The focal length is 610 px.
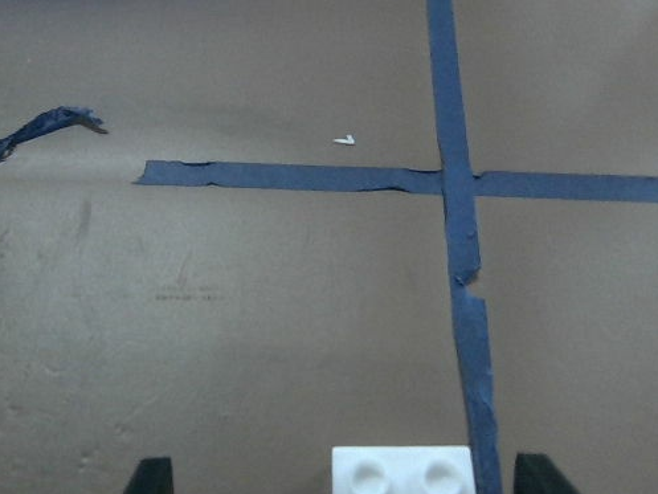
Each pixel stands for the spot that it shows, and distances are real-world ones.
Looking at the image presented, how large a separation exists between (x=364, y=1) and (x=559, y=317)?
145mm

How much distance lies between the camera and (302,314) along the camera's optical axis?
7.00 inches

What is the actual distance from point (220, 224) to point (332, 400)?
6.6 cm

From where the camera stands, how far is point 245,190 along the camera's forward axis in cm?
19.9

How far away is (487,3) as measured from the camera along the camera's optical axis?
246 millimetres

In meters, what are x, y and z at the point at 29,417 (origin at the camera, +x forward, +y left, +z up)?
(0.161, 0.081, -0.046)

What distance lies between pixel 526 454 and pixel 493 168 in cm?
9.5

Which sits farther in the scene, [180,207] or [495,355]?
[180,207]

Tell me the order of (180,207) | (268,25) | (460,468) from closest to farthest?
(460,468)
(180,207)
(268,25)

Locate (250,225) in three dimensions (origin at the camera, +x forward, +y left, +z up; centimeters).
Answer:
(19.3, 2.5, 0.7)

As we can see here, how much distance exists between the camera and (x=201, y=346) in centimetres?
17.2

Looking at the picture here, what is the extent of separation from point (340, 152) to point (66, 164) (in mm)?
93

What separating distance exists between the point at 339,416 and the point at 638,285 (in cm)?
9.7

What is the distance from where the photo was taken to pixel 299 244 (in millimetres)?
189

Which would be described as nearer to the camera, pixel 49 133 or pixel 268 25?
pixel 49 133

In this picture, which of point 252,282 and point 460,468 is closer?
point 460,468

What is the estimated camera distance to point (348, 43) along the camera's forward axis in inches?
9.20

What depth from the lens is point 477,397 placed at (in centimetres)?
16.7

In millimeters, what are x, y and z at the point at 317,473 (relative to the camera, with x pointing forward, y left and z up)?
(156, 3, -58)

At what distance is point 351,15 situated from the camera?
0.242 metres

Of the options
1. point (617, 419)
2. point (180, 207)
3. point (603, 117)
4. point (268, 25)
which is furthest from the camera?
point (268, 25)

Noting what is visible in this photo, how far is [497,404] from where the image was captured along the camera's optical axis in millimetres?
166

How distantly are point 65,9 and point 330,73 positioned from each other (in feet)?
0.368
